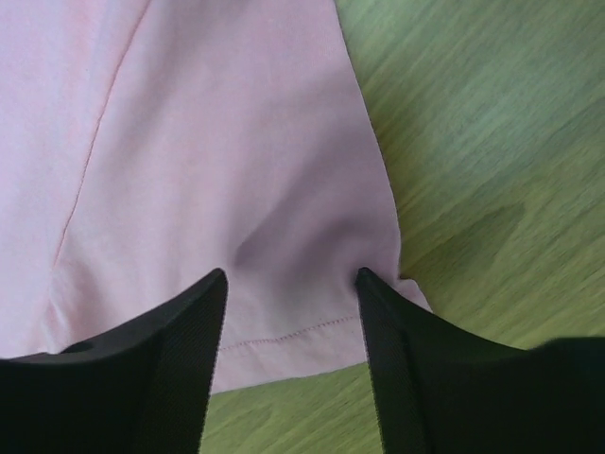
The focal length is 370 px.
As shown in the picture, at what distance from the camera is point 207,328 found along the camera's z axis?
12.1 cm

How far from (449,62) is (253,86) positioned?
0.214ft

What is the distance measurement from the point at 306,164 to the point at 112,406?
0.098 metres

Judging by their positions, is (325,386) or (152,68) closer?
(152,68)

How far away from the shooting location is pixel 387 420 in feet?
0.334

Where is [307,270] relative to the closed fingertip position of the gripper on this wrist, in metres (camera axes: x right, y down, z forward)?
(0.007, -0.003, 0.005)

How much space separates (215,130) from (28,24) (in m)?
0.079

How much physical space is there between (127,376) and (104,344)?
14 mm

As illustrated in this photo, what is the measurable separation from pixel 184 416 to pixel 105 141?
0.110 metres

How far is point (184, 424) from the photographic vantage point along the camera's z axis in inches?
3.87

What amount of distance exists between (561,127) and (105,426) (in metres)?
0.145

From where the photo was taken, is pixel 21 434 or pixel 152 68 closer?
pixel 21 434

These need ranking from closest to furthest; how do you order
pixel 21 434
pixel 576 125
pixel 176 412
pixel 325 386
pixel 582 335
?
pixel 21 434, pixel 176 412, pixel 576 125, pixel 582 335, pixel 325 386

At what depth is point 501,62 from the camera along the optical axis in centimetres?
11.4

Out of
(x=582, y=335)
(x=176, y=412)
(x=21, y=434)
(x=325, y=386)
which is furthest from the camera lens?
(x=325, y=386)

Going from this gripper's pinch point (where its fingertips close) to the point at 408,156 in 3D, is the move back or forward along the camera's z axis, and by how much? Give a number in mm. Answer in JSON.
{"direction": "back", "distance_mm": 19}

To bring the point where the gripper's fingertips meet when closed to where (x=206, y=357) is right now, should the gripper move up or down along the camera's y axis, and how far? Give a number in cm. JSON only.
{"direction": "down", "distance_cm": 2.2}

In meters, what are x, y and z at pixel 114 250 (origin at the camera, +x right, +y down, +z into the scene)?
(-0.087, 0.010, 0.168)

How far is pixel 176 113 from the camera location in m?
0.139

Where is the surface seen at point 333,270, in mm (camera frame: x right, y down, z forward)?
(11, 17, 152)

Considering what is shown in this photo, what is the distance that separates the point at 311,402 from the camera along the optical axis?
0.182 metres

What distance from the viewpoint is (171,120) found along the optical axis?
5.52 inches

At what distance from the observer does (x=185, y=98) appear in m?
0.136

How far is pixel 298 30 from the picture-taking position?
121 millimetres

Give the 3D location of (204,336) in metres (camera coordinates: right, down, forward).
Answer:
(-0.032, 0.034, 0.117)

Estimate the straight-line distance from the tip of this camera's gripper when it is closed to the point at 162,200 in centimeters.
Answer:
6.2
